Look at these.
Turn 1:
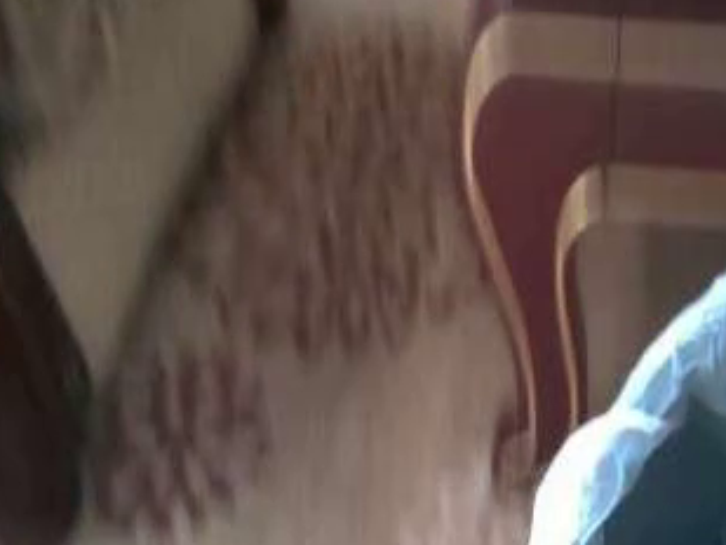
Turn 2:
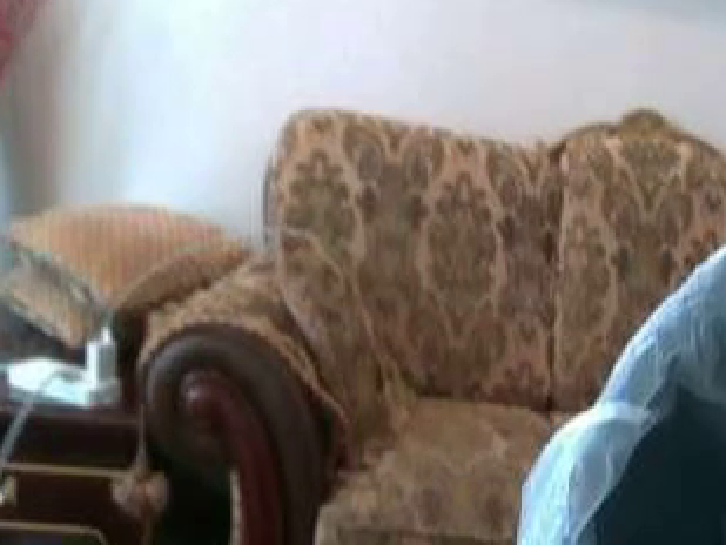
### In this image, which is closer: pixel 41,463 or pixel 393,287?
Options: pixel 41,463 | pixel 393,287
pixel 41,463

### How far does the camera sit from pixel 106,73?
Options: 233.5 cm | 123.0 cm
233.5 cm

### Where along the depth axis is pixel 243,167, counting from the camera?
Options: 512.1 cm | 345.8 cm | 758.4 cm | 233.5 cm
233.5 cm

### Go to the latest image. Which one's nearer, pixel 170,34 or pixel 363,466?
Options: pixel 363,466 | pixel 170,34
pixel 363,466

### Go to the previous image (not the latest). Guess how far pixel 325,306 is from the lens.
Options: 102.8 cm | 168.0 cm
102.8 cm

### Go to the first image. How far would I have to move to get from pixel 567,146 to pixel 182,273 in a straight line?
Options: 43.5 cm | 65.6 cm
65.6 cm

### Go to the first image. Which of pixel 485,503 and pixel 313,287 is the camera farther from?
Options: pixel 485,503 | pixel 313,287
pixel 313,287

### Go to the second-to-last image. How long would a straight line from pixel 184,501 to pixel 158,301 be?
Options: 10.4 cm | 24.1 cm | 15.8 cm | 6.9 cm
24.1 cm

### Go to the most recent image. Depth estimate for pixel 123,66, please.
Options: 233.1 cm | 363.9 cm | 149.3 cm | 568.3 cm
233.1 cm

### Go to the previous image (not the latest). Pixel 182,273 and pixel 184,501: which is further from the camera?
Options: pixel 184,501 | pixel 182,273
pixel 182,273

